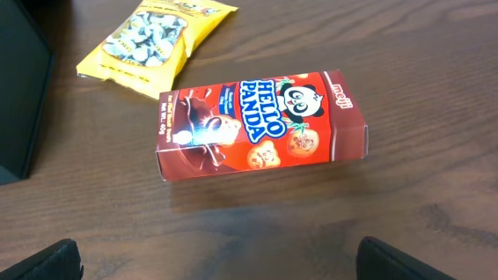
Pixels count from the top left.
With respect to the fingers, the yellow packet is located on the left.
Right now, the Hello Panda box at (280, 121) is 121 millimetres from the gripper tips.
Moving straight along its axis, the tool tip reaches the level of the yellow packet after 221 millimetres.
